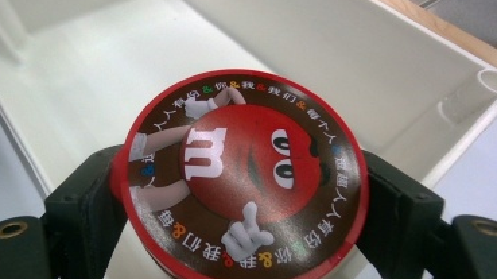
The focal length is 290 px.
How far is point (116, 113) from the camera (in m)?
0.22
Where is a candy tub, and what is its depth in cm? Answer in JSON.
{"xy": [245, 186], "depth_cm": 7.3}
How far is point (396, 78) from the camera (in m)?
0.18
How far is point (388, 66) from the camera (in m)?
0.18
